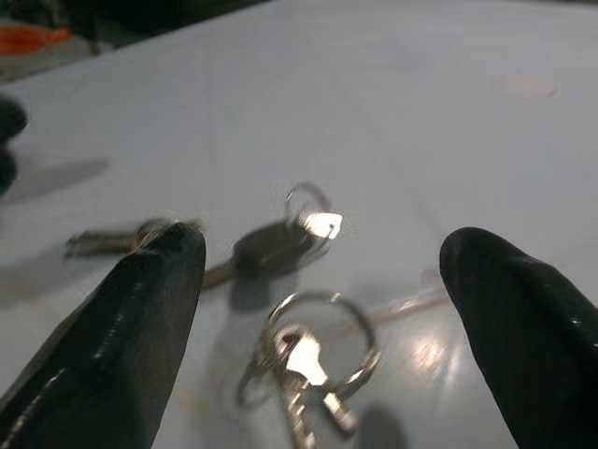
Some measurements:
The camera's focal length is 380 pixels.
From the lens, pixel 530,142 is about 26.1 centimetres away.
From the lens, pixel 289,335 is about 13.7 centimetres away.
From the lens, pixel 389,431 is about 11.4 centimetres away.
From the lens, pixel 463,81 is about 35.0 centimetres away.
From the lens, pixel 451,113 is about 29.5 centimetres away.
